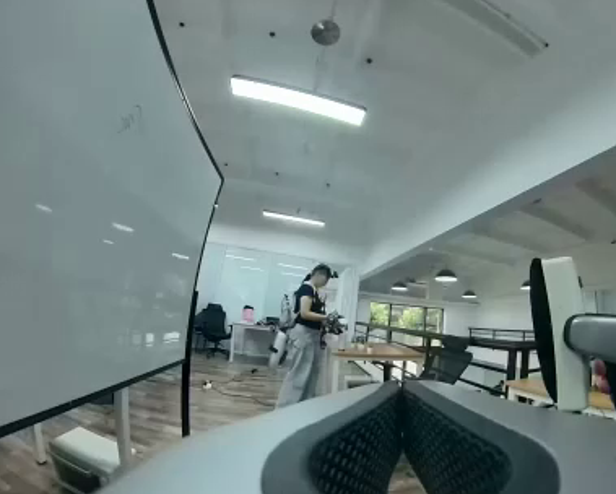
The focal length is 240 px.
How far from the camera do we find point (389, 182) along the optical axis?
4.435 meters

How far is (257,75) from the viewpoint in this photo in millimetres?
2768

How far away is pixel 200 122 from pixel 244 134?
71.2cm

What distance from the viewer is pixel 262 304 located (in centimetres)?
553.3

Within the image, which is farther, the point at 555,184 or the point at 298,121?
the point at 298,121

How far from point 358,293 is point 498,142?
483.9cm

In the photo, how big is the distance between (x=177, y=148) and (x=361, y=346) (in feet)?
8.081

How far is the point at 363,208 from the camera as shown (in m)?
5.645

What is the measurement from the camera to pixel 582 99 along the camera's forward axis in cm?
85.3

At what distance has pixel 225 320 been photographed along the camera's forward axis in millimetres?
5294

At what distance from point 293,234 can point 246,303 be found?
6.209 feet

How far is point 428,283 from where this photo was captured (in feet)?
18.116

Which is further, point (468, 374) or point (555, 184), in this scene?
point (468, 374)

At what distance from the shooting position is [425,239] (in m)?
2.941

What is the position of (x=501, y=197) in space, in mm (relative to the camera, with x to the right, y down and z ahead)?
(1596, -469, 1632)

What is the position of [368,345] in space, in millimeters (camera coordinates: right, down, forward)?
(647, 1141, 2638)

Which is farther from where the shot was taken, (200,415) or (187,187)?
(200,415)

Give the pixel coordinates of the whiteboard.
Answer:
[17,177]
